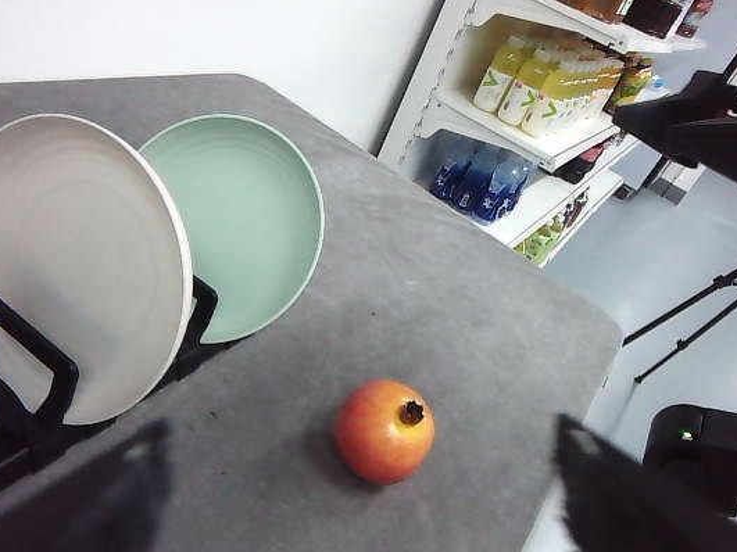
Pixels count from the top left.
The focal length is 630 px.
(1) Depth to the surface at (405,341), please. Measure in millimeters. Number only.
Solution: 688
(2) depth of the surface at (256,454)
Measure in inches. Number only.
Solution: 19.3
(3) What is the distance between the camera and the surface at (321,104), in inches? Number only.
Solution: 56.8
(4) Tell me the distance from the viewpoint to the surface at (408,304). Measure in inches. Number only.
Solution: 29.6
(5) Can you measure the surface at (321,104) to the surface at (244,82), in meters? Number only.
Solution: 0.350
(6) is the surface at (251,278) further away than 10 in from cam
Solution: yes
